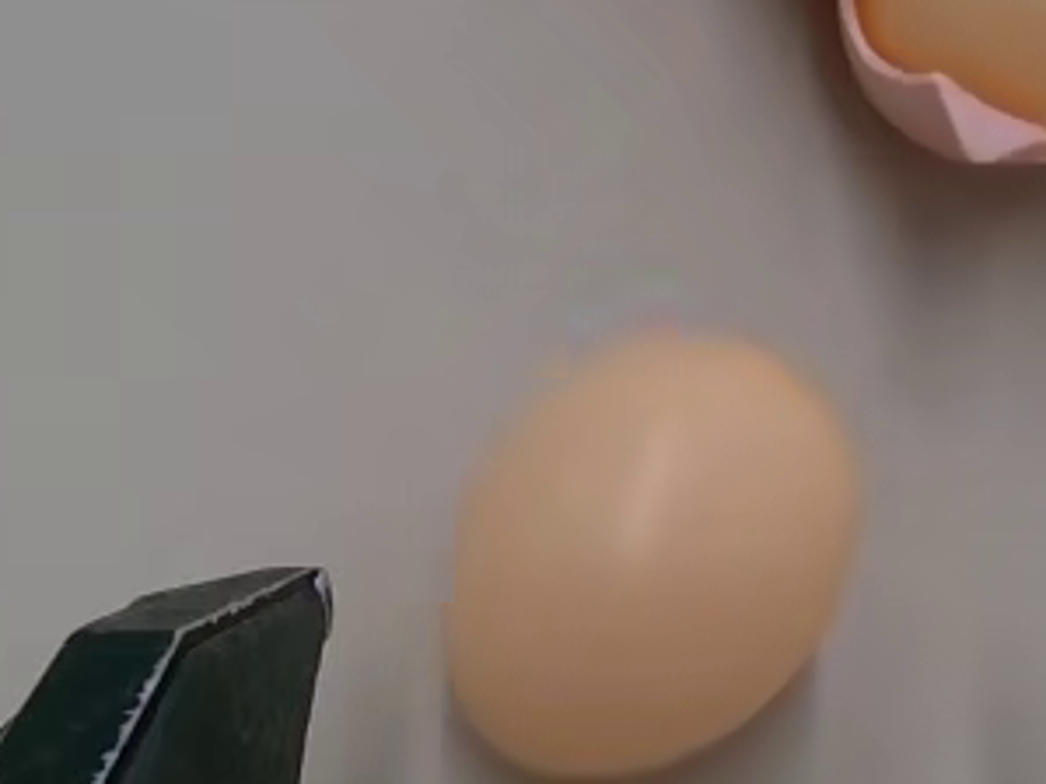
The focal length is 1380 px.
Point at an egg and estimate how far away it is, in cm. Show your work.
Location: (659, 526)
Opposite edges: (476, 728), (815, 389)
Apparent size = √((815 − 476)² + (728 − 389)²) = 479 px
Physical size ≈ 4.7 cm
Distance = focal length × physical size / apparent size = 1380 × 4.7 / 479 = 13.5 cm
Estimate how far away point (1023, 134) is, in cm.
16.0
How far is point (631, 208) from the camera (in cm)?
17.2
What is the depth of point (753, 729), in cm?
15.0
